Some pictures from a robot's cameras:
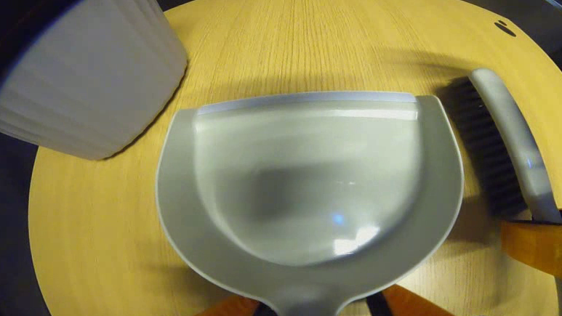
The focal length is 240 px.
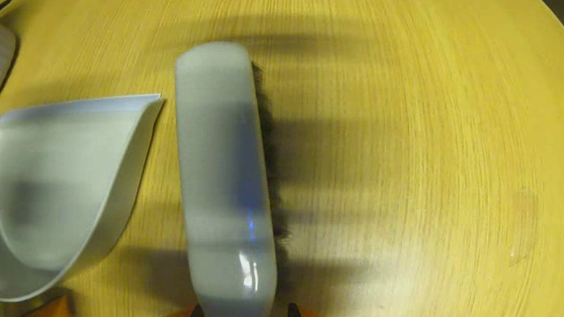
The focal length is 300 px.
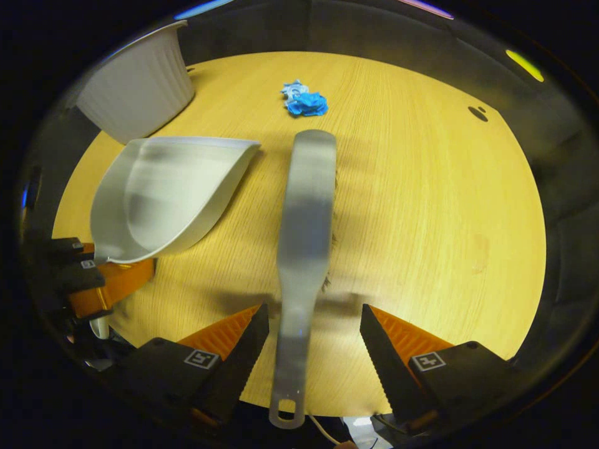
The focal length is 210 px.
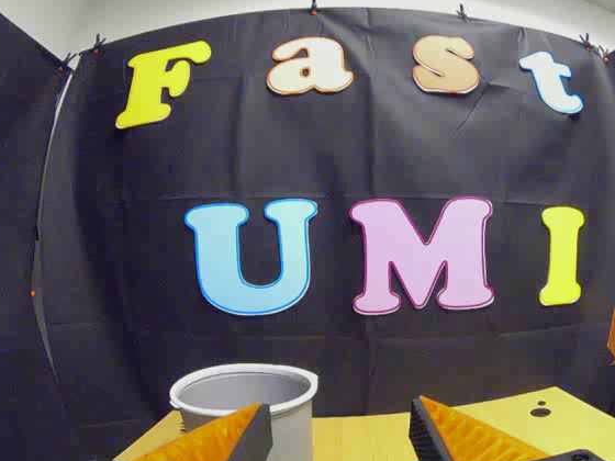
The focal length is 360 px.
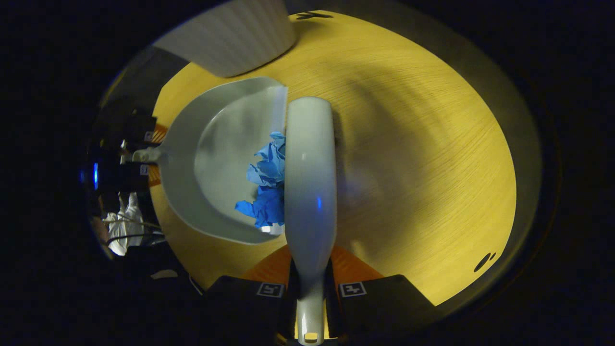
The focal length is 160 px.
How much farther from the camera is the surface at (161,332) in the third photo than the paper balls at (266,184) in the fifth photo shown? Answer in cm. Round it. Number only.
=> 4
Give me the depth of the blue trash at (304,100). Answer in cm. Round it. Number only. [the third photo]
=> 19
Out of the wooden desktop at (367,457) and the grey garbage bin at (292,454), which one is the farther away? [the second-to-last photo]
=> wooden desktop
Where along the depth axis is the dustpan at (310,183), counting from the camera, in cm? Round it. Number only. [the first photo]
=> 14
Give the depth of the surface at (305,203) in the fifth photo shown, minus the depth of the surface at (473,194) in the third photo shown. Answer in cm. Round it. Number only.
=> -8
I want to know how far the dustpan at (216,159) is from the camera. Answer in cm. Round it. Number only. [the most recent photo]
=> 16
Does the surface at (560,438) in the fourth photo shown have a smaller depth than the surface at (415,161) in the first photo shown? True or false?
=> false
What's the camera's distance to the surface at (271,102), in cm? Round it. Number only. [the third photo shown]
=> 22
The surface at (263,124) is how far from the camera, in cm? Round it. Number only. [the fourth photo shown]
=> 84
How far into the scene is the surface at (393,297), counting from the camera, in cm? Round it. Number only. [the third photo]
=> 15
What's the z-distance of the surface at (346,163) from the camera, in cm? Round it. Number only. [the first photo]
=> 14
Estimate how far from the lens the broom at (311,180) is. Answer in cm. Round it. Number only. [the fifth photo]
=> 9
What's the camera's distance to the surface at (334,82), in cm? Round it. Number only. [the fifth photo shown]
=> 13
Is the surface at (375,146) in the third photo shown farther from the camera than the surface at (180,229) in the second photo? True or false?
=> true
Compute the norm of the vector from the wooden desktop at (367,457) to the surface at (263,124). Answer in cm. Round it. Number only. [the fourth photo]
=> 88
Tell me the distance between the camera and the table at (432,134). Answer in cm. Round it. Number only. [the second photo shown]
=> 15
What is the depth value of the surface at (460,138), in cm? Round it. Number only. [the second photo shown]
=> 15
